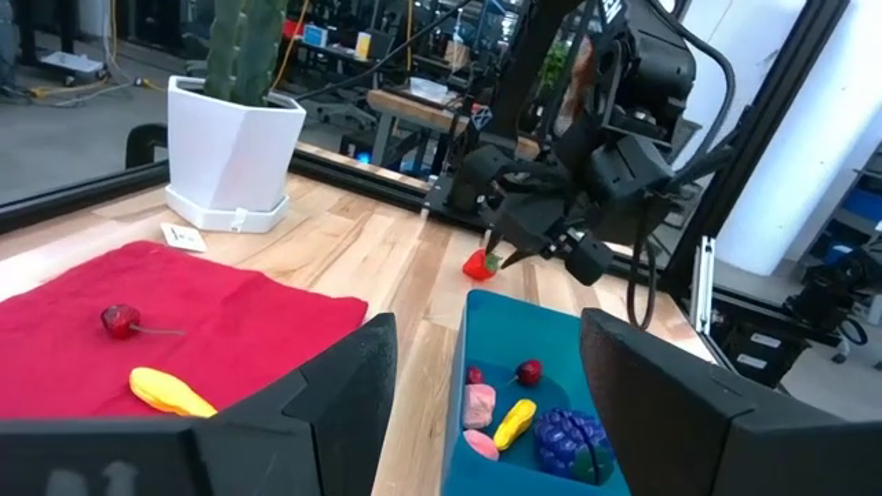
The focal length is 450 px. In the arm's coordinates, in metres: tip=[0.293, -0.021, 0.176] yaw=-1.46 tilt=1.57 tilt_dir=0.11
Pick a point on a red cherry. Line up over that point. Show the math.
Red cherry: at (478, 379)
Going straight down, the gripper lands: below the picture
Offset right in the picture ~ 0.068 m
Offset up in the picture ~ 0.209 m
Picture right, in the arm's axes = (cos(yaw), sin(yaw)) = (cos(-1.46), sin(-1.46)) = (0.111, -0.994)
Picture up, in the arm's axes = (-sin(yaw), cos(yaw)) = (0.994, 0.111)
Move = offset right * picture right + offset up * picture up = 0.068 * (0.111, -0.994) + 0.209 * (0.994, 0.111) = (0.215, -0.044) m
New position = tip + move = (0.293, -0.021) + (0.215, -0.044) = (0.508, -0.065) m
Length of the move = sqrt(0.215**2 + (-0.044)**2) = 0.219 m
Lined up before the move (within 0.02 m)? 0.219 >= 0.02, so no
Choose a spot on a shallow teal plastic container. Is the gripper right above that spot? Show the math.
Shallow teal plastic container: at (513, 331)
Going straight down, the gripper lands: below the picture
Offset right in the picture ~ 0.096 m
Offset up in the picture ~ 0.262 m
Picture right, in the arm's axes = (cos(yaw), sin(yaw)) = (cos(-1.46), sin(-1.46)) = (0.111, -0.994)
Picture up, in the arm's axes = (-sin(yaw), cos(yaw)) = (0.994, 0.111)
Move = offset right * picture right + offset up * picture up = 0.096 * (0.111, -0.994) + 0.262 * (0.994, 0.111) = (0.271, -0.066) m
New position = tip + move = (0.293, -0.021) + (0.271, -0.066) = (0.564, -0.087) m
Length of the move = sqrt(0.271**2 + (-0.066)**2) = 0.279 m
Lined up (within 0.02 m)? 0.279 >= 0.02, so no
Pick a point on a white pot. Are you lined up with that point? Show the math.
White pot: at (230, 139)
Going straight down, the gripper lands: below the picture
Offset right in the picture ~ -0.218 m
Offset up in the picture ~ 0.360 m
Picture right, in the arm's axes = (cos(yaw), sin(yaw)) = (cos(-1.46), sin(-1.46)) = (0.111, -0.994)
Picture up, in the arm's axes = (-sin(yaw), cos(yaw)) = (0.994, 0.111)
Move = offset right * picture right + offset up * picture up = -0.218 * (0.111, -0.994) + 0.360 * (0.994, 0.111) = (0.334, 0.257) m
New position = tip + move = (0.293, -0.021) + (0.334, 0.257) = (0.627, 0.236) m
Length of the move = sqrt(0.334**2 + 0.257**2) = 0.421 m
Lined up (within 0.02 m)? 0.421 >= 0.02, so no
